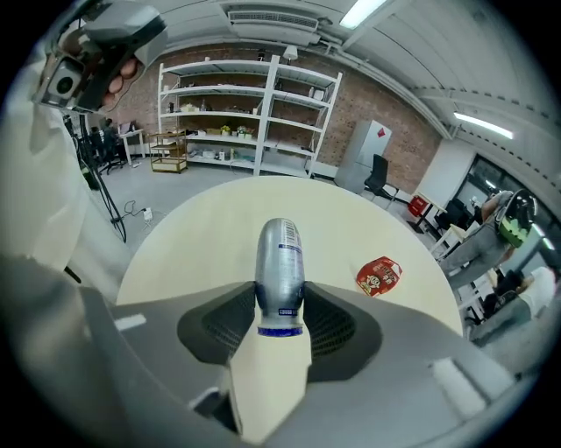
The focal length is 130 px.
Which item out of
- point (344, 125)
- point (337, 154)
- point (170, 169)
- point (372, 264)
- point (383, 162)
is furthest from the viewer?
point (337, 154)

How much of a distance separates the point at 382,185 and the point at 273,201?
7.097 feet

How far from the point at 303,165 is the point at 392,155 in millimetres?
2355

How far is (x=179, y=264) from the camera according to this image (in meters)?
0.199

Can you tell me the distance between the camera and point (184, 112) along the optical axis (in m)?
1.519

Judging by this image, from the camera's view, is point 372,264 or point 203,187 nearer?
point 372,264

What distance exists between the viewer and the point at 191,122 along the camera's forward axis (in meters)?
2.054

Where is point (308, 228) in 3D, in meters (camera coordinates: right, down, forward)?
(0.075, 0.030, 0.356)

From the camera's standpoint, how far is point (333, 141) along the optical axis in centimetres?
249.8

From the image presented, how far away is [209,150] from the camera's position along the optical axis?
231.5 centimetres

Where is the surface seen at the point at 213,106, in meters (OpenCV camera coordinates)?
(-1.322, -2.173, 1.935)

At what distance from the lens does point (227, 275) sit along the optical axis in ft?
0.695

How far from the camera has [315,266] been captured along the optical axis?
0.265 m

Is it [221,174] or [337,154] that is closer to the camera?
[221,174]

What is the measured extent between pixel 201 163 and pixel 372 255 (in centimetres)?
306.3

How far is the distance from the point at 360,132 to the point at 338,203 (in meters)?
2.515

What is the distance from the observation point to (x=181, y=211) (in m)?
0.295

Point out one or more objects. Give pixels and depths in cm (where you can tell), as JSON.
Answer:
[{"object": "pale round table", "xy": [193, 236], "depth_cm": 25.3}, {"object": "red packet", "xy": [379, 276], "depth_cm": 20.5}, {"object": "silver bottle", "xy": [281, 249]}]
